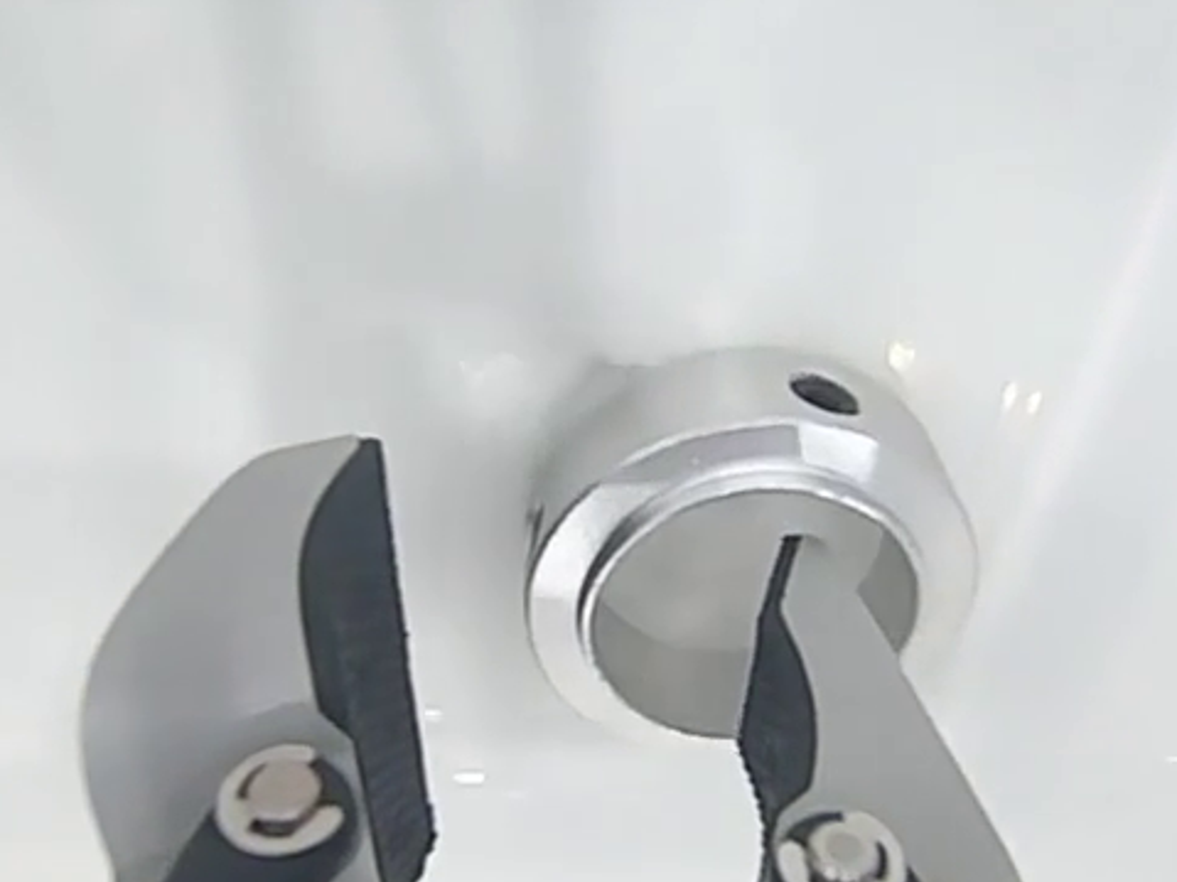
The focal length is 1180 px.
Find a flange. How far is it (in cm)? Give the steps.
Pixel: (672, 490)
Edges: (530, 605), (936, 457)
Size in pixels = sqrt((936 - 530)^2 + (605 - 457)^2) = 432 px
Actual size: about 4.5 cm
Depth = focal length * actual size / size in pixels = 1180 * 4.5 / 432 = 12.3 cm
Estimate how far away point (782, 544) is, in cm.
12.4
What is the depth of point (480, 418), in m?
0.13
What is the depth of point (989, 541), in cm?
14.1
